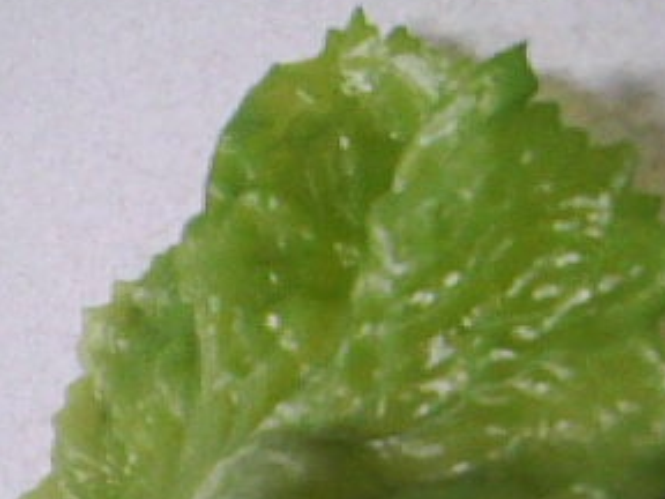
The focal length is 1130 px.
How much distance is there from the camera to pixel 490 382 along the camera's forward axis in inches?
4.92

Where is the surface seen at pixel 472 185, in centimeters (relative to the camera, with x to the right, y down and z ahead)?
(1.7, -0.8, 13.4)

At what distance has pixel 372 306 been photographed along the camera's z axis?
0.142 metres

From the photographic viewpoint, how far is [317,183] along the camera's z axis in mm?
163

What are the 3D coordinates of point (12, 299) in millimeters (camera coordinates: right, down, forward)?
(-64, 10, 233)

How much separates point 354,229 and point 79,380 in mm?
67

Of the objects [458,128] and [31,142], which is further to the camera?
[31,142]

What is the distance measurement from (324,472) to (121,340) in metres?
0.071

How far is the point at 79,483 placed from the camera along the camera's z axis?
7.31 inches

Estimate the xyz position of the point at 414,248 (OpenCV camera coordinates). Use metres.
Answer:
(0.010, 0.000, 0.139)

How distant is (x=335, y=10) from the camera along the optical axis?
0.198 metres

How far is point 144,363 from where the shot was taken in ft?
0.618

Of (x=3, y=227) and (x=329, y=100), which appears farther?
(x=3, y=227)

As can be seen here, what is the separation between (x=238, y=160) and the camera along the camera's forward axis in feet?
0.572

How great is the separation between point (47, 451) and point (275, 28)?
3.44 inches

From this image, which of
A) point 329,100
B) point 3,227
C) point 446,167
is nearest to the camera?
point 446,167

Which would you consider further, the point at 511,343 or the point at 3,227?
the point at 3,227

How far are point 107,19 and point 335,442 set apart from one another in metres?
0.136

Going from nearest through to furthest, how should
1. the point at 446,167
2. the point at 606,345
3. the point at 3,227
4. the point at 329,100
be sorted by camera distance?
the point at 606,345 < the point at 446,167 < the point at 329,100 < the point at 3,227

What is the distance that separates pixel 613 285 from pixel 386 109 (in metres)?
0.054

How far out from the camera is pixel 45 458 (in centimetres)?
21.1

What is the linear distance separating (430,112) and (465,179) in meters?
0.021

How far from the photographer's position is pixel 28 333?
0.226 meters
